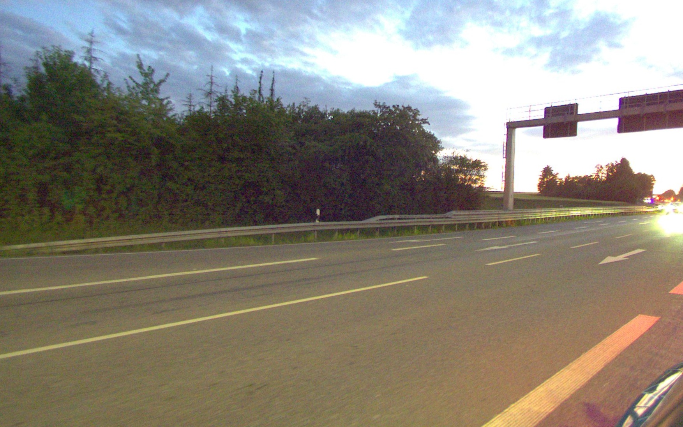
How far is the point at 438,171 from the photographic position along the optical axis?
92.8 ft

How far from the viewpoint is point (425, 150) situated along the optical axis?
2470 cm

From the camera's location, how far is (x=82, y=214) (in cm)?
1540

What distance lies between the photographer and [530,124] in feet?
94.0

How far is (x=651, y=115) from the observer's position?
23894 millimetres

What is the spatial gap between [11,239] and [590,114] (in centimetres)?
3124

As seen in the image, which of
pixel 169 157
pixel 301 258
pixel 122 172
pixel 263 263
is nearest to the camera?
pixel 263 263

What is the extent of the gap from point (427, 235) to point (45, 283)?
15076mm

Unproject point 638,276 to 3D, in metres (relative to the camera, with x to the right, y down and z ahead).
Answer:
(6.13, 1.24, 7.98)

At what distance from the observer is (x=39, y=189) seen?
616 inches

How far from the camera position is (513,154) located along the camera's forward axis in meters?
29.4

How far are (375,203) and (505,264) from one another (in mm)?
14826

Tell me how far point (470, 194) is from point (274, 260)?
2361 cm

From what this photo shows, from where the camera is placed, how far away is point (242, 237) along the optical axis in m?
16.9

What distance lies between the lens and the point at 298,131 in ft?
79.8

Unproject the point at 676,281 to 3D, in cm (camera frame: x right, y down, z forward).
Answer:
(644, 126, 743)

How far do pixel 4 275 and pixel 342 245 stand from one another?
29.6 ft

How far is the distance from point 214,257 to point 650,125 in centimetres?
2732

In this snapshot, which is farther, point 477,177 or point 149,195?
point 477,177

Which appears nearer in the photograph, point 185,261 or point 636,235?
point 185,261

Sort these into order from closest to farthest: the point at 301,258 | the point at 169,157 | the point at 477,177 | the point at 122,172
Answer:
the point at 301,258 < the point at 122,172 < the point at 169,157 < the point at 477,177

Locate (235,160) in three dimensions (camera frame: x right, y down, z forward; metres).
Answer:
(-5.13, -2.47, 18.81)

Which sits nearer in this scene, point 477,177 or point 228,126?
point 228,126
